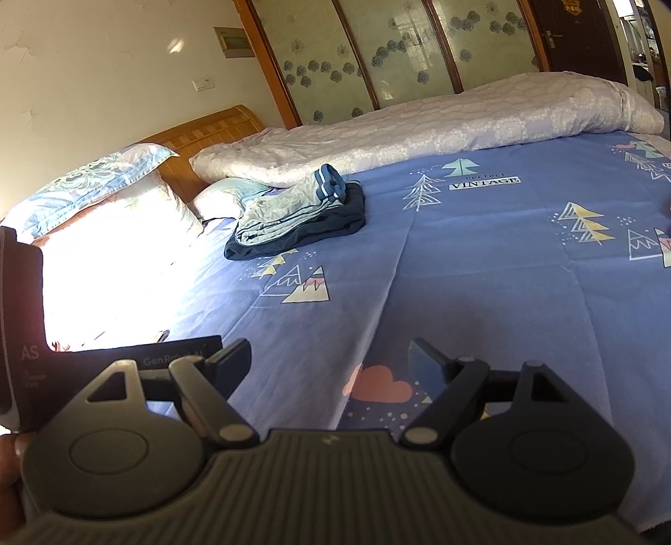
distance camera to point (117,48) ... 100.4cm
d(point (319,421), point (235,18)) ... 272.0cm
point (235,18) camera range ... 180.3cm
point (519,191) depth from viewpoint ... 53.2cm
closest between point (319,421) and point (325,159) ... Point (319,421)
